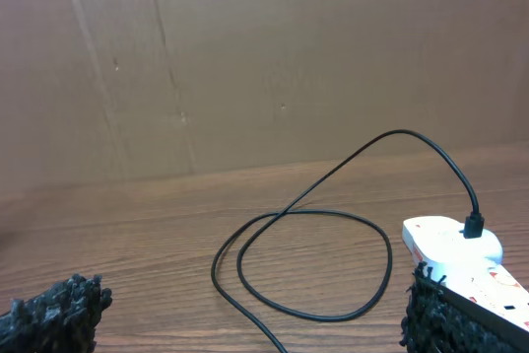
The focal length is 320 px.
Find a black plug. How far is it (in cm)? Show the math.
Location: (473, 227)
Opposite edges: (471, 238), (476, 212)
Apparent size = √((476 − 471)² + (238 − 212)²) = 26 px
Physical size ≈ 2.4 cm
Distance from the camera = focal length × physical size ÷ apparent size = 320 × 2.4 ÷ 26 = 29.5 cm
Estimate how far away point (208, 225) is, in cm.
46.8
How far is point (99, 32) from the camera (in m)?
0.55
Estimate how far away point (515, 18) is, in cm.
50.3
